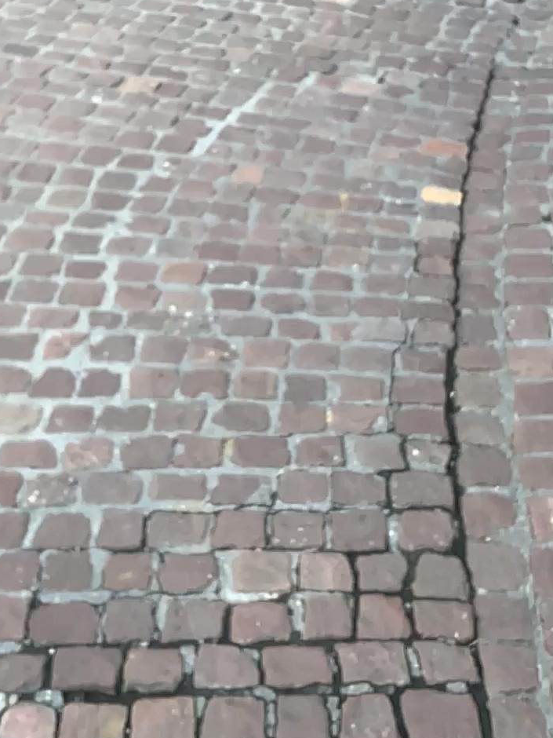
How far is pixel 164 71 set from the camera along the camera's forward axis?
3.60 meters

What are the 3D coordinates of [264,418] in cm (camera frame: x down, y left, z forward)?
(9, 2, 235)

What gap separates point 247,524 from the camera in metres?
2.13

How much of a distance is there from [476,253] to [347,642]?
45.4 inches

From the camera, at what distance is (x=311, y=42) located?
3793mm

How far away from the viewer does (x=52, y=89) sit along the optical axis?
3.49m

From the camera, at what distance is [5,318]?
260 centimetres

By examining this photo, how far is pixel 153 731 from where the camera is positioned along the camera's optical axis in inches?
70.8

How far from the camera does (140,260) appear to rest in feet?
9.13

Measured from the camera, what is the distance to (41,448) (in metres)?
2.28

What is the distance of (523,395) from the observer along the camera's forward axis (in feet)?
7.89

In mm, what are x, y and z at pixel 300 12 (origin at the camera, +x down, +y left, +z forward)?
(-1143, -77, 3985)

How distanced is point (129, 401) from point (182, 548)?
0.40 metres

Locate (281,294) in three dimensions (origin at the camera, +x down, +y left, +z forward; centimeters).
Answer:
(-16, -1, 268)
